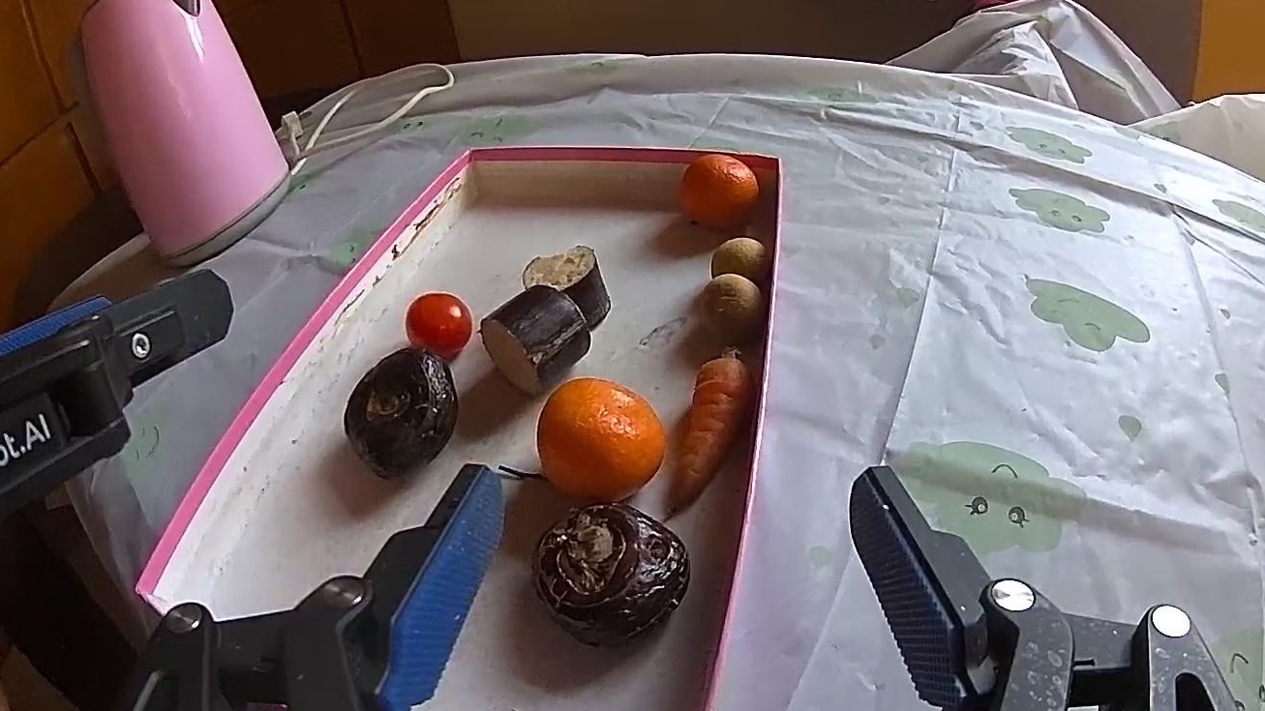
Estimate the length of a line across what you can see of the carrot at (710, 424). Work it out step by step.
True span ≈ 5.7 cm
Endpoints: (679, 511), (736, 355)
Span in the image = √((736 - 679)² + (511 - 355)²) = 166 px
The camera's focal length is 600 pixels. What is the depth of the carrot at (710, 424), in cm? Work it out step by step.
Depth = focal length · true span / span in the image = 600 · 5.7 / 166 = 20.6 cm
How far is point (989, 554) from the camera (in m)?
0.160
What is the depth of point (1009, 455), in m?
0.188
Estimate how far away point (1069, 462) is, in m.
0.181
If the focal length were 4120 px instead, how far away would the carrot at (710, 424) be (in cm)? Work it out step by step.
Depth = focal length · true span / span in the image = 4120 · 5.7 / 166 = 141.5 cm
